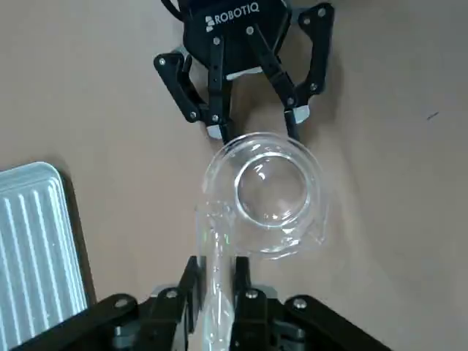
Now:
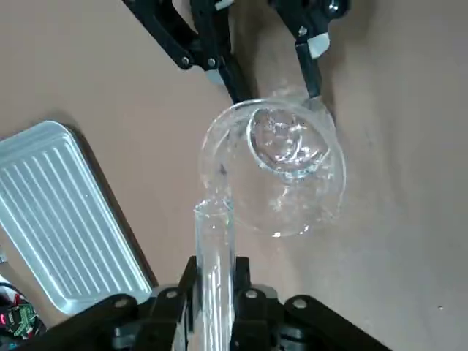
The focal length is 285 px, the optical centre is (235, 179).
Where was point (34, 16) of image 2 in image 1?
[60, 77]
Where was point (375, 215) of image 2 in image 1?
[348, 273]
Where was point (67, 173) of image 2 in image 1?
[39, 219]
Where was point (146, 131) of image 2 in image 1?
[137, 182]
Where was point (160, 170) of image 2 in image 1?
[143, 220]
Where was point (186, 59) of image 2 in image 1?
[194, 114]
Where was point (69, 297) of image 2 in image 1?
out of view
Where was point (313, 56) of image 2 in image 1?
[297, 121]
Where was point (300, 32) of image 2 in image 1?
[288, 102]
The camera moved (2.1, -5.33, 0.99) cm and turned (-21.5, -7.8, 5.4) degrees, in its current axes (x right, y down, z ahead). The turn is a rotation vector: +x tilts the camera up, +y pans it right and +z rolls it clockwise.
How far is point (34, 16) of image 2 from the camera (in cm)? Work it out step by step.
In image 1: (60, 77)
Lens distortion: small
With the camera's turn undone = (60, 77) rotated by (21.5, 7.8, -5.4) degrees = (63, -34)
Disparity in y = -34 - 16 = -50 px
Pixels from centre = -34 - 179 = -213 px
Depth = (focal length · move down - pixels from centre · move ahead) / disparity = (285 · (-5.33) - (-213) · 0.99) / (-50) = (-1519.05 - (-210.87)) / (-50) = -1308.18 / (-50) = 26.2 cm
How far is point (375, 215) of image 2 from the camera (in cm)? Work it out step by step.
In image 1: (348, 273)
Lens distortion: small
With the camera's turn undone = (348, 273) rotated by (21.5, 7.8, -5.4) degrees = (393, 152)
Disparity in y = 152 - 215 = -63 px
Pixels from centre = 152 - 179 = -27 px
Depth = (focal length · move down - pixels from centre · move ahead) / disparity = (285 · (-5.33) - (-27) · 0.99) / (-63) = (-1519.05 - (-26.73)) / (-63) = -1492.32 / (-63) = 23.7 cm
